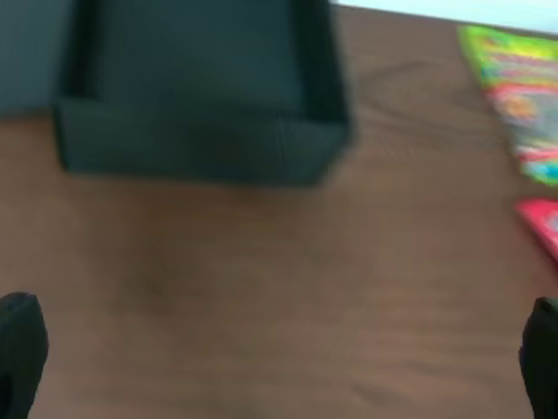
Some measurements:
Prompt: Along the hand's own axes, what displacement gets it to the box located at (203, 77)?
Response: Left 6 cm / down 7 cm / forward 32 cm.

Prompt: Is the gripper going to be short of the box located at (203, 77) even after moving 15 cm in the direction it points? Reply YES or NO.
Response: YES.

